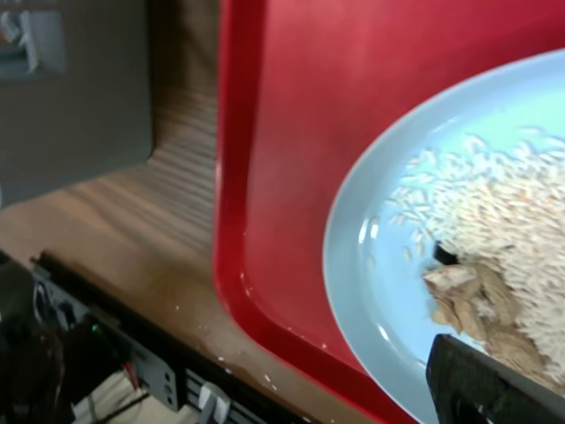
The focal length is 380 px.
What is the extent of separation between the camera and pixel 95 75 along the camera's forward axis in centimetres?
20.0

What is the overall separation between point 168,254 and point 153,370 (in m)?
0.114

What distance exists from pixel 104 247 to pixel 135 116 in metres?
0.173

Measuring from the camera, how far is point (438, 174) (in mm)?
162

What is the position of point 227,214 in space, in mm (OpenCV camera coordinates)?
(-33, 2, 229)

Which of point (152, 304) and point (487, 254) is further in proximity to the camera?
point (152, 304)

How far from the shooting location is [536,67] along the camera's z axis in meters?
0.127

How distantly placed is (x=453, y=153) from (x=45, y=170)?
202mm

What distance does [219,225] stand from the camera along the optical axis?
230 mm

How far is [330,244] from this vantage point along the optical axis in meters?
0.194

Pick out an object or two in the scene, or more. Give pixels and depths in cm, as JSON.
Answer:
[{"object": "pale blue plate", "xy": [389, 271], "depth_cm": 18.7}]

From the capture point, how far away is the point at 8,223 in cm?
46.0

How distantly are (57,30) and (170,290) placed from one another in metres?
0.216

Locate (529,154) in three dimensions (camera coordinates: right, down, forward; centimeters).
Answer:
(8.6, -2.0, 14.3)

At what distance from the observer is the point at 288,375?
0.929ft

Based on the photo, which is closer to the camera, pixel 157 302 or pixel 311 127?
pixel 311 127

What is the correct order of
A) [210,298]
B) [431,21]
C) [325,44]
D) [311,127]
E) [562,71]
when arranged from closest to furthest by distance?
1. [562,71]
2. [431,21]
3. [325,44]
4. [311,127]
5. [210,298]

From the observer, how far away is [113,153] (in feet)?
0.760
